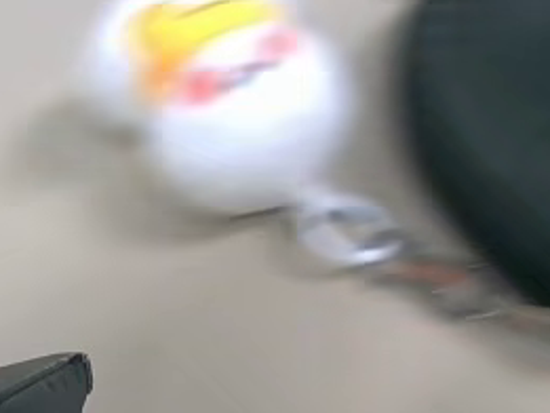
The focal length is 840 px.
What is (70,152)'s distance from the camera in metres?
0.215

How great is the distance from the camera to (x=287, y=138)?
0.603 ft

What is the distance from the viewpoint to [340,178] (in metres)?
0.200

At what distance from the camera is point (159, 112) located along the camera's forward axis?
0.616 ft

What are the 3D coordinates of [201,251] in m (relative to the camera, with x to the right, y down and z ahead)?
(-0.017, 0.011, 0.190)

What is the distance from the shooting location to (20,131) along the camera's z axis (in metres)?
0.220

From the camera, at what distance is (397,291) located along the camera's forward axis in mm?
179

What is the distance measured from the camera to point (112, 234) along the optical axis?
19.6 cm

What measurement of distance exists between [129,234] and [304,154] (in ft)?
0.147

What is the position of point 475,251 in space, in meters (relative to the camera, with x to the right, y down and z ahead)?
(0.045, 0.010, 0.186)

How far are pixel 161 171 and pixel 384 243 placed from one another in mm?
52

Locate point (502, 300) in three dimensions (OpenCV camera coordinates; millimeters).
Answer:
(48, 20, 172)

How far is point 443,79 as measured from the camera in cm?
20.7

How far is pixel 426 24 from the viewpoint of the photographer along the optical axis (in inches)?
8.71
